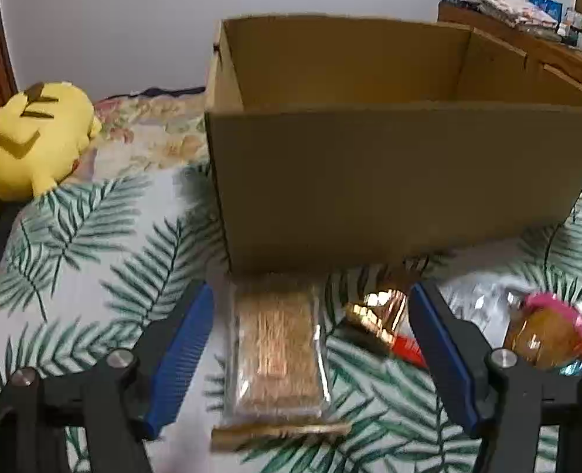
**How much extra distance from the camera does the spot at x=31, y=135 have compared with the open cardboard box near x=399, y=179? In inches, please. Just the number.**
16.4

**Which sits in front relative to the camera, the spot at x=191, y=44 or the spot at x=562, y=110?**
spot at x=562, y=110

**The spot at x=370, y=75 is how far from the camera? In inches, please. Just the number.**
15.0

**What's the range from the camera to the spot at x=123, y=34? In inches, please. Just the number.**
59.5

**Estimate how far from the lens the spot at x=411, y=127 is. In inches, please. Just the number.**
6.6

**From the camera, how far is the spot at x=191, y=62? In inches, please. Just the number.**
68.4

